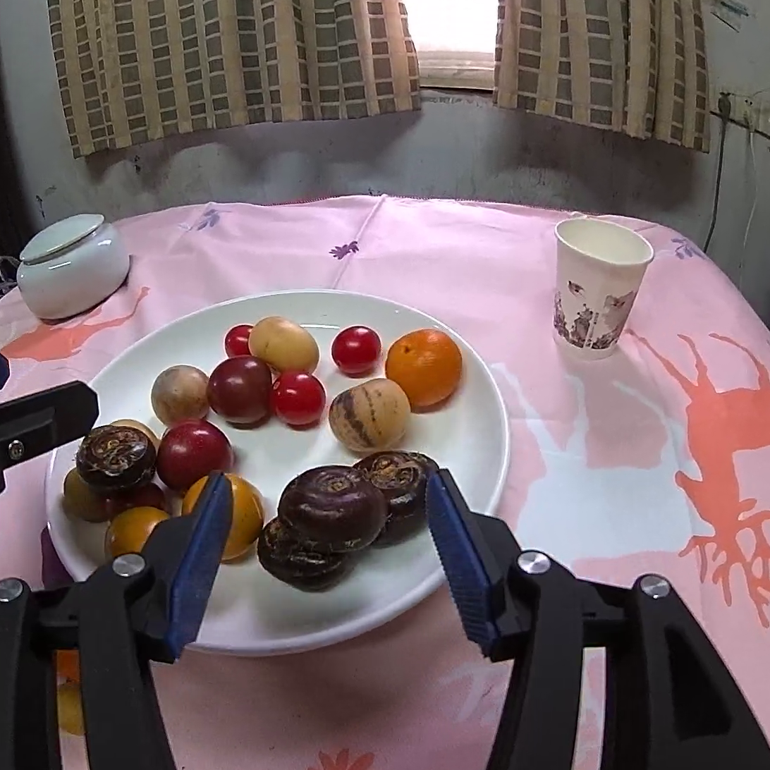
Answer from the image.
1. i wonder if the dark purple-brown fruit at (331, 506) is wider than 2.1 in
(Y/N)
N
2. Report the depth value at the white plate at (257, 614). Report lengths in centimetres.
16.2 cm
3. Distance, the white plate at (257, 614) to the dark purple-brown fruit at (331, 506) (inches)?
2.5 in
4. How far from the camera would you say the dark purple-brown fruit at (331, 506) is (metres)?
0.156 m
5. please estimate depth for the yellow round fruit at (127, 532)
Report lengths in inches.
6.2 in
